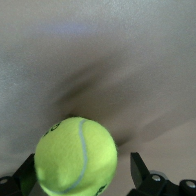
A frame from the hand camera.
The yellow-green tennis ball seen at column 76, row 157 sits eleven centimetres from the camera.
